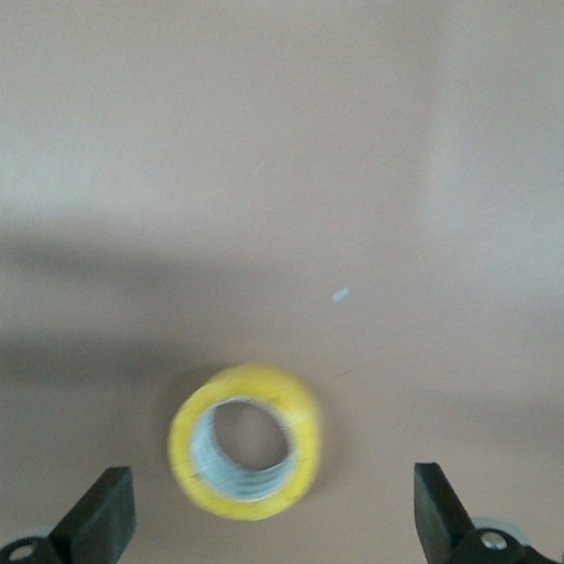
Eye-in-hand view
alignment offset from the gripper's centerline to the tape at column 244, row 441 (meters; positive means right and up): (-0.040, -0.089)
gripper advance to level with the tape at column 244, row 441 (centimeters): 23.3
